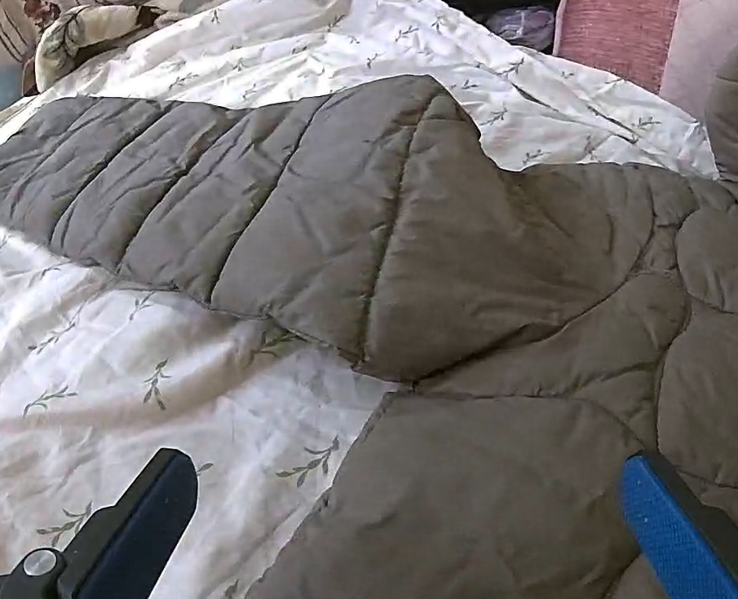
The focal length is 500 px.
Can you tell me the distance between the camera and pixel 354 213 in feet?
0.667

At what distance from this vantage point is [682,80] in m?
0.326

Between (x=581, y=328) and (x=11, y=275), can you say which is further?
(x=11, y=275)

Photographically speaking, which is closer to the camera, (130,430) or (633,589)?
(633,589)

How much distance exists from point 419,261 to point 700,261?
161 millimetres

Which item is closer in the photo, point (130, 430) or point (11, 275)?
point (130, 430)

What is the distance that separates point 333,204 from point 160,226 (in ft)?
0.313

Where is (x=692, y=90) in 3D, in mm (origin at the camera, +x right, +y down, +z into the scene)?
(263, -176, 325)

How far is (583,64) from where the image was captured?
38.3 centimetres

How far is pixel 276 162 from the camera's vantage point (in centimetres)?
25.8

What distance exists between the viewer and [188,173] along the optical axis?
0.274 m

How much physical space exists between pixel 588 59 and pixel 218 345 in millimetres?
386

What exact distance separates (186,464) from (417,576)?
0.236ft

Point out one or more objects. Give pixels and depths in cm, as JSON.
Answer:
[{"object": "pink cushion", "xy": [642, 8], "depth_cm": 33.1}, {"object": "bed sheet", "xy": [6, 383], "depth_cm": 19.6}]

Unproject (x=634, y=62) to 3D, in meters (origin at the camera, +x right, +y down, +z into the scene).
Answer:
(0.221, -0.205, 0.349)

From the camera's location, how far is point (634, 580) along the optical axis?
0.124 meters

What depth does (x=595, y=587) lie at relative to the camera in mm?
123

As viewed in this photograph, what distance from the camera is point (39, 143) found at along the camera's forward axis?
0.321 m
